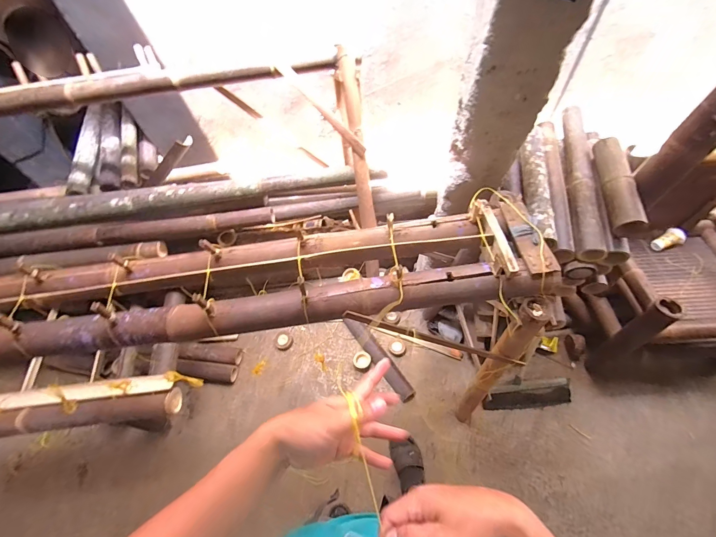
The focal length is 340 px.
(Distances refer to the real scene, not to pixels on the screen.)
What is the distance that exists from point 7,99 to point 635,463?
2494 millimetres

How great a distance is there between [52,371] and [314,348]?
1.08 metres

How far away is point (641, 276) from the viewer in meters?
1.22

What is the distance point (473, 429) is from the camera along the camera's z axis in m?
1.37

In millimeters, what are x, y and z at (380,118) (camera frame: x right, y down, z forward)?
(98, -665, 1516)

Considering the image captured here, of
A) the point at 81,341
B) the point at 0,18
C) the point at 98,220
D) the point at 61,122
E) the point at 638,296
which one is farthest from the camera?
the point at 61,122

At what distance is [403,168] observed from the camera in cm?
162.8

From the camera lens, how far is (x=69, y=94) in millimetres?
1072

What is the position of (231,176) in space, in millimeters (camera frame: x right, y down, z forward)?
(-663, -483, 1795)

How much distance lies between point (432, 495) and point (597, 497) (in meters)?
1.39

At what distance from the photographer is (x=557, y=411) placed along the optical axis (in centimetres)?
142.4

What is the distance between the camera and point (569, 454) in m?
1.34

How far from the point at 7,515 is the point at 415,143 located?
2.28 metres

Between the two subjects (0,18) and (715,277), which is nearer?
(715,277)

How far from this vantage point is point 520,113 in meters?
0.81

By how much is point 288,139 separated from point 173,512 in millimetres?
1591

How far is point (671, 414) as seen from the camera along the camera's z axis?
1402 millimetres

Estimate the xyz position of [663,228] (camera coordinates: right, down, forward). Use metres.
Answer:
(1.280, -0.168, 1.433)

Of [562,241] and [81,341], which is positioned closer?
[81,341]

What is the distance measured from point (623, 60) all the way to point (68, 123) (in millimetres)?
2800

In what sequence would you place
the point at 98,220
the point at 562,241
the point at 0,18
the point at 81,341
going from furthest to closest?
the point at 0,18 > the point at 98,220 > the point at 562,241 > the point at 81,341

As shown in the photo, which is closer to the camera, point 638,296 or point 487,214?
point 487,214

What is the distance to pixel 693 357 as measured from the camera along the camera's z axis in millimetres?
1511
